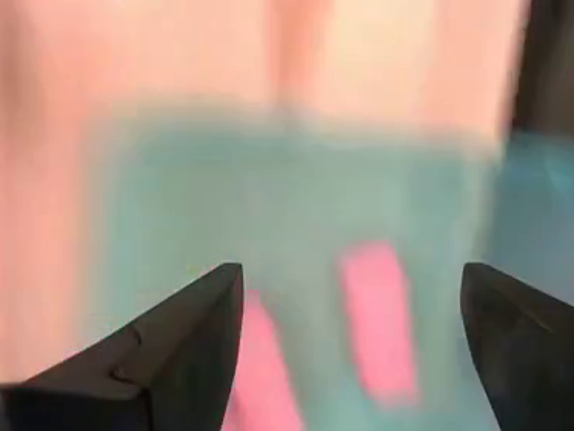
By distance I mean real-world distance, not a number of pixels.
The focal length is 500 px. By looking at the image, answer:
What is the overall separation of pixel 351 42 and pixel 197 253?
0.363ft

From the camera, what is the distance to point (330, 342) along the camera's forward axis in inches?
9.81

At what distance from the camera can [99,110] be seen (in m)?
0.183

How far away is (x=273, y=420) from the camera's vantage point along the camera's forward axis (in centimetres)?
22.2

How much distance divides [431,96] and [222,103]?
0.101 m

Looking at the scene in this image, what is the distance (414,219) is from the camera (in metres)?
0.247

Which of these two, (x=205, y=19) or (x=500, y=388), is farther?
(x=205, y=19)

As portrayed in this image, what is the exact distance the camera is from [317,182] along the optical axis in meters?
0.222

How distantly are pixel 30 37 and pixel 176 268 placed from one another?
100 mm

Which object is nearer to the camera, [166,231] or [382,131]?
[166,231]

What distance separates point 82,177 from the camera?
187mm

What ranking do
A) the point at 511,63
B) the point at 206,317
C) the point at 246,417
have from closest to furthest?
the point at 206,317 → the point at 246,417 → the point at 511,63

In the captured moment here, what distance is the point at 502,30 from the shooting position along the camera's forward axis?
23.6 centimetres

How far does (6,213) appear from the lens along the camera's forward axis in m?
0.182

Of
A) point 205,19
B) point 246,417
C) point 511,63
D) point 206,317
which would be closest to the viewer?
point 206,317

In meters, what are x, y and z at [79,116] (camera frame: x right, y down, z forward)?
(-0.074, -0.036, 0.181)

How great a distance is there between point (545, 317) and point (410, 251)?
17.6 centimetres

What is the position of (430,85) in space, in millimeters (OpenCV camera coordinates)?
(68, -61, 230)

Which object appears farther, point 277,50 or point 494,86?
point 494,86

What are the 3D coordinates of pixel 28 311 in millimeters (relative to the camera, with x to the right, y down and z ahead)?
(-98, 36, 194)

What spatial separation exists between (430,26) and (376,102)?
4.3 cm

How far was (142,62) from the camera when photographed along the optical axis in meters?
0.183

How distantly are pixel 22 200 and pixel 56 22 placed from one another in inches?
2.50
